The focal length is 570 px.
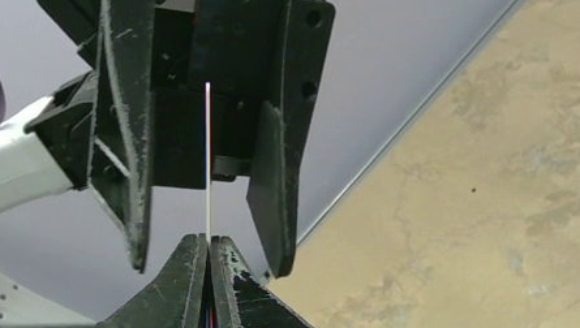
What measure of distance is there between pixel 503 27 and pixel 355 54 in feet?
0.65

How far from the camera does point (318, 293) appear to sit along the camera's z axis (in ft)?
2.28

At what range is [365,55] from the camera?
0.84m

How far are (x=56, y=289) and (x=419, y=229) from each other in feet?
1.64

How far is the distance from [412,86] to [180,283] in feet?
2.66

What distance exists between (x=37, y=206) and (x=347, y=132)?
456 mm

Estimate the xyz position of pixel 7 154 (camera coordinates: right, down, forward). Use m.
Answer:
(-0.191, -0.006, 0.362)

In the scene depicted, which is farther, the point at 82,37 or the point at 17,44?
the point at 17,44

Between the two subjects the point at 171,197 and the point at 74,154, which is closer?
the point at 74,154

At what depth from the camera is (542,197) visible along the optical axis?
0.56m

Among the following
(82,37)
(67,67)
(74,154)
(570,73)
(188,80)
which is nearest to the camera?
(188,80)

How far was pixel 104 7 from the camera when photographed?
221 millimetres

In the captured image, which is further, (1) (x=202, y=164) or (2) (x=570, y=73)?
(2) (x=570, y=73)

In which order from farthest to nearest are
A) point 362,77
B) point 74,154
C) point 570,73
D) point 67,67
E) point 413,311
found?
point 362,77 > point 67,67 > point 570,73 > point 413,311 > point 74,154

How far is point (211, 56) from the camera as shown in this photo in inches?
10.08

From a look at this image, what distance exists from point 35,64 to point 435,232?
522 millimetres

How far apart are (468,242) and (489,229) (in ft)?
0.08

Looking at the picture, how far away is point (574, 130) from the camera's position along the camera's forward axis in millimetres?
584

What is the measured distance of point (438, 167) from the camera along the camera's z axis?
0.70 m

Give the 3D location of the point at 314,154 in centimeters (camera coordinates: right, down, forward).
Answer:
(3.4, -1.5, 85.4)

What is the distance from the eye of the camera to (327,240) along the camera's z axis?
29.78 inches

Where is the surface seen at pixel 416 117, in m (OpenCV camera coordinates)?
(0.176, -0.066, 0.831)

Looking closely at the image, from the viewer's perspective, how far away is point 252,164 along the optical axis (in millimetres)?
280
